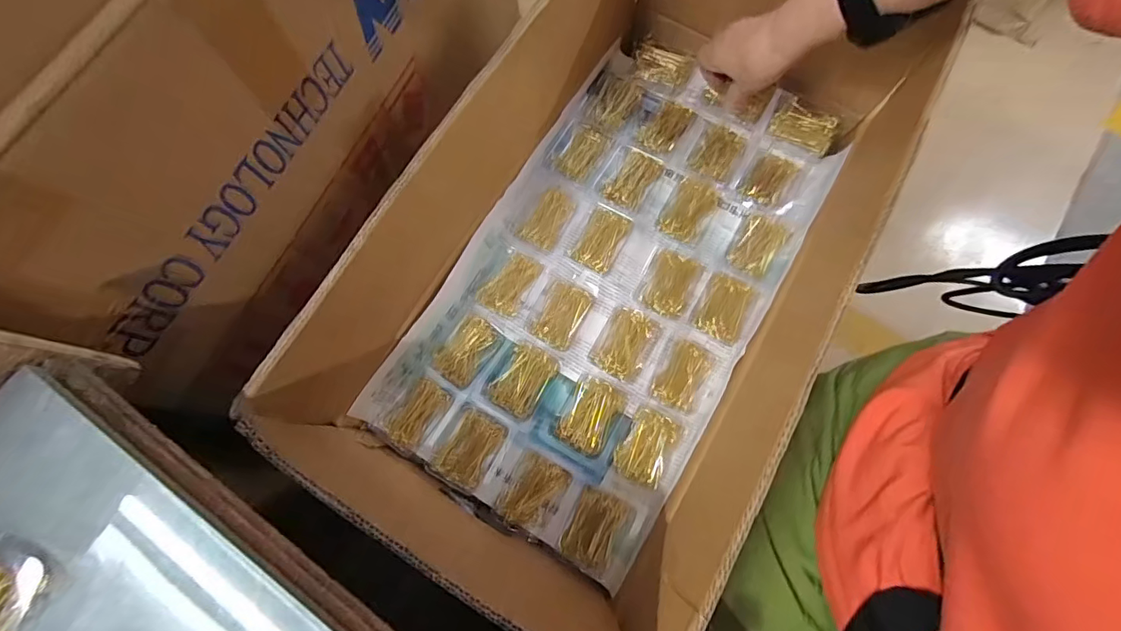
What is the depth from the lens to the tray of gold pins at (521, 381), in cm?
50.5
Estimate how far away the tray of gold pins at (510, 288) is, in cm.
52.5
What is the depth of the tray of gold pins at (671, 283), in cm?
52.6
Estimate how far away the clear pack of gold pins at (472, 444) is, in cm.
48.5
